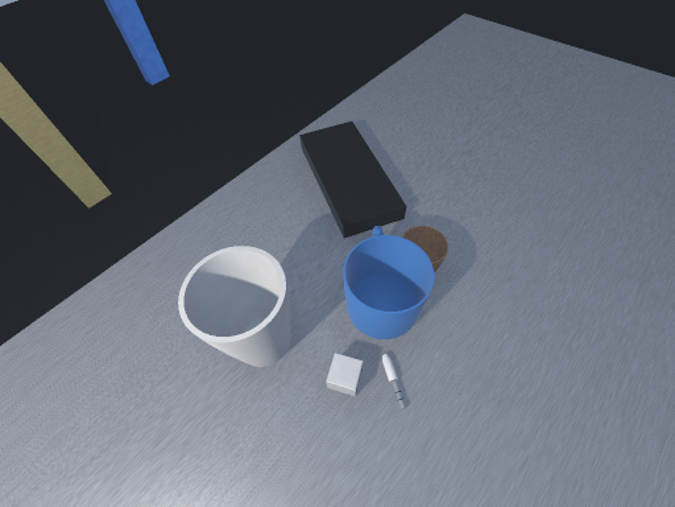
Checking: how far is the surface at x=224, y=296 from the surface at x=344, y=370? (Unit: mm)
Approximately 150 mm.
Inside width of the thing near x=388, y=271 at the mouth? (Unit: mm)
Approximately 92 mm.
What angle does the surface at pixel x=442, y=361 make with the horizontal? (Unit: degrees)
Approximately 0°.
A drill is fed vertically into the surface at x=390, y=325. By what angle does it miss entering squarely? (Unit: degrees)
Approximately 89°.
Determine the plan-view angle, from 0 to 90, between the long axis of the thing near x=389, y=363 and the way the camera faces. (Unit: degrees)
Approximately 12°.
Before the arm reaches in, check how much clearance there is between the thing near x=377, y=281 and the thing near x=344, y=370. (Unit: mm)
Approximately 36 mm.
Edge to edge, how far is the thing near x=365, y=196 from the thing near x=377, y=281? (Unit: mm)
Approximately 37 mm.
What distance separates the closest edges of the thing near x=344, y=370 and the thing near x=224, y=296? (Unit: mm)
Approximately 53 mm.
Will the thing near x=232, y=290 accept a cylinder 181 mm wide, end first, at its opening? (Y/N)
N.
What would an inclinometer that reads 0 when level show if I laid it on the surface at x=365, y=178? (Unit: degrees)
Approximately 0°.
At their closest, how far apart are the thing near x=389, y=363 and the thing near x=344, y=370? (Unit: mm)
Approximately 23 mm.
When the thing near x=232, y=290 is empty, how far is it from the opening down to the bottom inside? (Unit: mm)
Approximately 128 mm.
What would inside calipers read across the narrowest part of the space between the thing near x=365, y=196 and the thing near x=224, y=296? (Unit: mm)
Approximately 138 mm.
